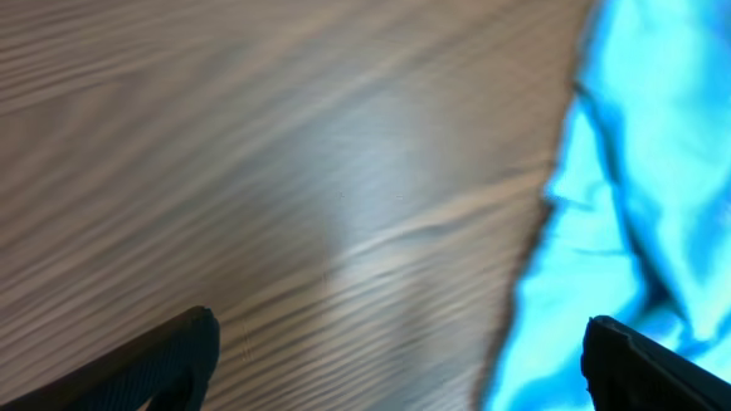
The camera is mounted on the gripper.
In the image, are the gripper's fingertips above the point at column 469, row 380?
yes
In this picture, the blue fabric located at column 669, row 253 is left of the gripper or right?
right
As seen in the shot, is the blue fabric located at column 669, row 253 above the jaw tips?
yes
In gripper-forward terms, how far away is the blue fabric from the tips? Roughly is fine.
12 cm
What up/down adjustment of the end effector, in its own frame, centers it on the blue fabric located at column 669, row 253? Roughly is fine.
6 cm down
